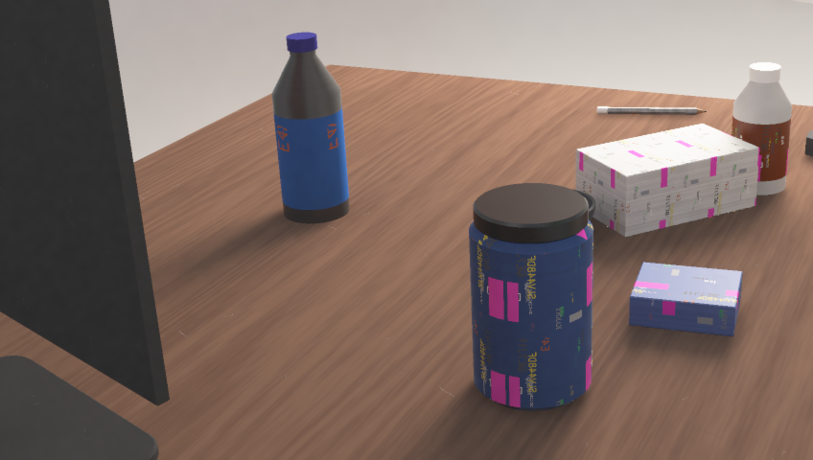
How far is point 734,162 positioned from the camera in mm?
1132

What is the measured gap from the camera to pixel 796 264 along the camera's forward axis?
1.035 meters

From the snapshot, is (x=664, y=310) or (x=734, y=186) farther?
(x=734, y=186)

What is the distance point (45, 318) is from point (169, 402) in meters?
0.229

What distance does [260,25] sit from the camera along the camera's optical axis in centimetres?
504.1

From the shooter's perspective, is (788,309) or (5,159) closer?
(5,159)

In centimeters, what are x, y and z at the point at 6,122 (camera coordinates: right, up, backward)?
(-21.2, 5.7, -61.6)

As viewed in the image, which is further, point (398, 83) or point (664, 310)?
point (398, 83)

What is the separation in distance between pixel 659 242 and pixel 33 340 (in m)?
0.570

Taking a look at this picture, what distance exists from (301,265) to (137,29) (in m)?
4.252

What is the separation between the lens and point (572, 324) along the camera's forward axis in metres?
0.811

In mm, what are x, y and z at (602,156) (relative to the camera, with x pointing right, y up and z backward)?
(192, 72, -1137)

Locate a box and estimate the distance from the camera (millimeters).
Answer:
(685, 299), 926 millimeters

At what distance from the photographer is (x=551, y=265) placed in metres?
0.785

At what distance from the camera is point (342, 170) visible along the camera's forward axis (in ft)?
3.872

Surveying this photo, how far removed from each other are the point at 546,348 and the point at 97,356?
32.2 centimetres

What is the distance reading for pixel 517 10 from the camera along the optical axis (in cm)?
505.6

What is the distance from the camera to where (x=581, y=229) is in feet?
2.609
